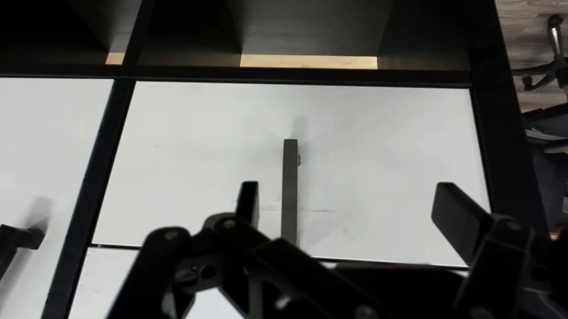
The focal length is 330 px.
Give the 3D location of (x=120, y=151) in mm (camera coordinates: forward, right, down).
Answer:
(303, -154, -8)

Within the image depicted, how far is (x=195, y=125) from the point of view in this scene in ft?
1.018

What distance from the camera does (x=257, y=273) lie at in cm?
9.2

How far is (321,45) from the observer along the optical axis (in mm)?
779

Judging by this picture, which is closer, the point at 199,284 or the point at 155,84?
the point at 199,284

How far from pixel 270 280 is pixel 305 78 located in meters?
0.261

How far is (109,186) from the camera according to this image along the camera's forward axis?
291mm

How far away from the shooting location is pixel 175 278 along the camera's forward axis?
9.0 cm

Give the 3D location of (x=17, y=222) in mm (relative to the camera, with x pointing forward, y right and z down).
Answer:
(283, -233, 54)

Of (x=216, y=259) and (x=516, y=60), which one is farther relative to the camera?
(x=516, y=60)

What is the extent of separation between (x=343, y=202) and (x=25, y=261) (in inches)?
10.57

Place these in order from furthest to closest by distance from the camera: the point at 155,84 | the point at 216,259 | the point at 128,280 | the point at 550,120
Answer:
the point at 550,120 > the point at 155,84 > the point at 216,259 > the point at 128,280

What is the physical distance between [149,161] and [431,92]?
0.891ft

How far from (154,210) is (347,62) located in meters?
0.674

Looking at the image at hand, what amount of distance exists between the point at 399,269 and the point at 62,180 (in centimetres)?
30.9

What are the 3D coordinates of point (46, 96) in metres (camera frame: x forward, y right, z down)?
(0.332, -0.244, -0.065)

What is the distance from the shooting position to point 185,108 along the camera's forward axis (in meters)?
0.318

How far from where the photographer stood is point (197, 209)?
27.9cm

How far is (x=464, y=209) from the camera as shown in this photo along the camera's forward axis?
0.437 ft

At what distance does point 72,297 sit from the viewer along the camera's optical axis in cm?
25.8

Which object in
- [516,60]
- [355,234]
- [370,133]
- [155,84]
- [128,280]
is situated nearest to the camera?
[128,280]

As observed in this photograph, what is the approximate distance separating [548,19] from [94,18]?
2231 millimetres

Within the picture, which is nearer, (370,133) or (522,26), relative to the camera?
(370,133)
